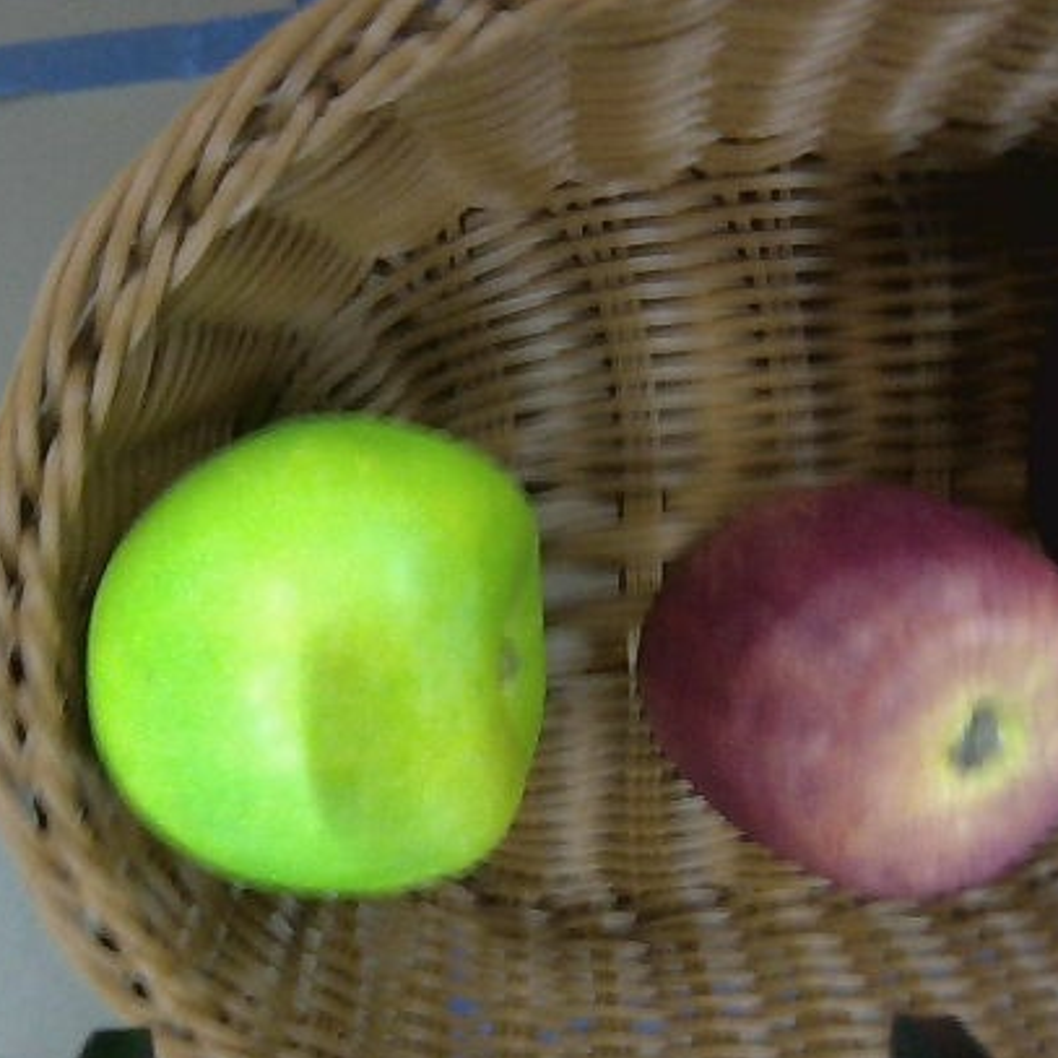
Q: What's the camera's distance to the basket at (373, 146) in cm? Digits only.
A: 19.4
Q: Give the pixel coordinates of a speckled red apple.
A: (877, 690)
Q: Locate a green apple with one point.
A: (318, 656)
